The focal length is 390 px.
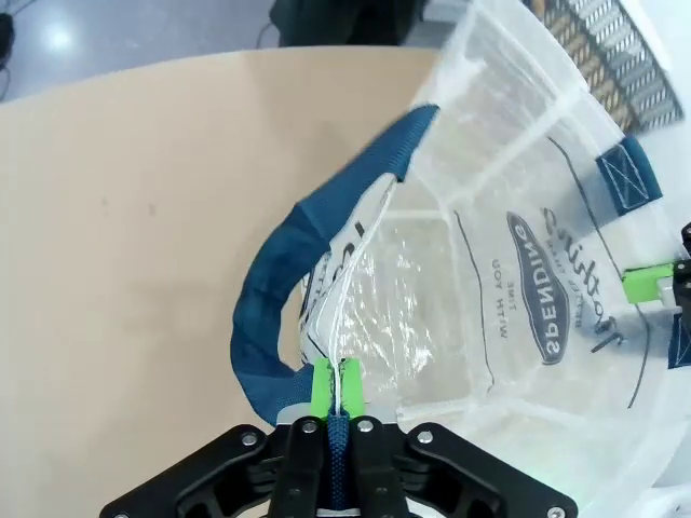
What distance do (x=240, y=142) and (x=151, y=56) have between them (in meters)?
1.24

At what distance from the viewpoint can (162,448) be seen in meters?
0.34

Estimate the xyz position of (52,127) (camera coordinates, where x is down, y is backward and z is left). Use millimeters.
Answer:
(-164, -353, 335)

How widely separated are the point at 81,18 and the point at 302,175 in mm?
1606

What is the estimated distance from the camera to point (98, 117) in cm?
37.3

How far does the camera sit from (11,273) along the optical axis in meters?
0.32

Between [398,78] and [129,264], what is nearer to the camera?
[129,264]

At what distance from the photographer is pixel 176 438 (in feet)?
1.12

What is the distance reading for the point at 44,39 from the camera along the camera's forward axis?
1.11 metres

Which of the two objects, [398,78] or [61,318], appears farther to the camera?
[398,78]

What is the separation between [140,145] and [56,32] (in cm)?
149.9

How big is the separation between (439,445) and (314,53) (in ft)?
1.65

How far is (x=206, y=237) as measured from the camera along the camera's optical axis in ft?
1.28

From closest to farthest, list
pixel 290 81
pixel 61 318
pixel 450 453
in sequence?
1. pixel 450 453
2. pixel 61 318
3. pixel 290 81

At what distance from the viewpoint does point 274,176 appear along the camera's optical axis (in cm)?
42.4

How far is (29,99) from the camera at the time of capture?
34.9cm

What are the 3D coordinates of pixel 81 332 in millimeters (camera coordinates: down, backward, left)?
(66, -331, 256)

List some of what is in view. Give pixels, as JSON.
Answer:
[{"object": "navy handle", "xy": [275, 313]}]
